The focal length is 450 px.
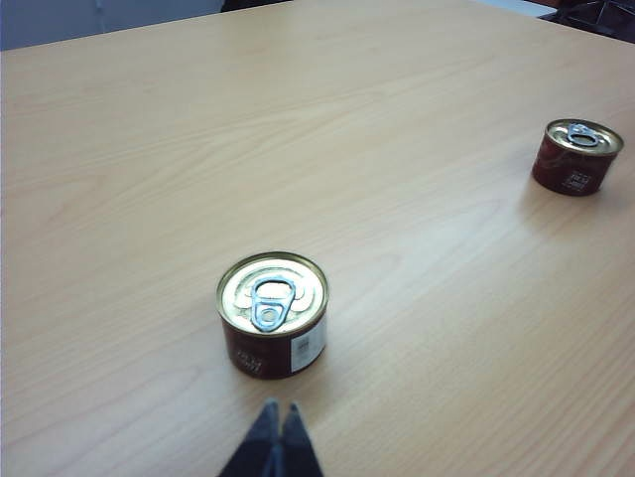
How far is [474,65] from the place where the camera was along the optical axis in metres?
0.572

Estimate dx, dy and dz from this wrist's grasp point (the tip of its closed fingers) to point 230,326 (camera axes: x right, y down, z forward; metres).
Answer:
(-0.035, 0.002, 0.112)

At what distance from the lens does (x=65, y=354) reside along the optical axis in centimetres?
23.7

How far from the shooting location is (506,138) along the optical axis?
424 millimetres

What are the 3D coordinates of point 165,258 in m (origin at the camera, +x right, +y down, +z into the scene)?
(-0.104, 0.012, 0.293)

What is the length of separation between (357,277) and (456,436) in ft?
0.356

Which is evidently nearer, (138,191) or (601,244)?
(601,244)

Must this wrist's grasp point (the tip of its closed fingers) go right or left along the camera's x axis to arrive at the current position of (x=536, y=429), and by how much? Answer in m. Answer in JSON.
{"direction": "right", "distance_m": 0.105}

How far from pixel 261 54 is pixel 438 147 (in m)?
0.308

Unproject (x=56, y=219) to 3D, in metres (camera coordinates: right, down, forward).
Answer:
(-0.193, -0.015, 0.324)

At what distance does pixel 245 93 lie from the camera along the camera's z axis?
49.9 cm

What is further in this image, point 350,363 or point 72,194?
point 72,194

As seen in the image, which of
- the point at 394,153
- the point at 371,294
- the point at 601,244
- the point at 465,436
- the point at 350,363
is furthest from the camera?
the point at 394,153

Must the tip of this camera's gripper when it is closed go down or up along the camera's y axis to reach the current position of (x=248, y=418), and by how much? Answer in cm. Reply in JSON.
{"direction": "down", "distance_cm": 4.5}

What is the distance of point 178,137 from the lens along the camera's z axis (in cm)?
42.0

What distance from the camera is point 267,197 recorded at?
13.70 inches

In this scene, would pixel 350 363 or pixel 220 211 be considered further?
pixel 220 211

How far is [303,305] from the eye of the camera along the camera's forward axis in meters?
0.215

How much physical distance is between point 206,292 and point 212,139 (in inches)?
7.74

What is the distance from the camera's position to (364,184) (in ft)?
1.193

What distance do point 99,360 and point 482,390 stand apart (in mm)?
194

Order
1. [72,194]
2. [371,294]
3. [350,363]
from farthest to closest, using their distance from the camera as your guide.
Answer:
[72,194]
[371,294]
[350,363]

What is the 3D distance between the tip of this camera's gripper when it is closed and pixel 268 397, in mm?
130

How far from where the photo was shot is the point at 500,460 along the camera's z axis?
0.196 m

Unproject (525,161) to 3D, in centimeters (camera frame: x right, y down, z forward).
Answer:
(17.3, -6.8, 39.3)

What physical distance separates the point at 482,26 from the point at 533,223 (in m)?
0.496

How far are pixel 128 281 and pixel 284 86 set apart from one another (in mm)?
320
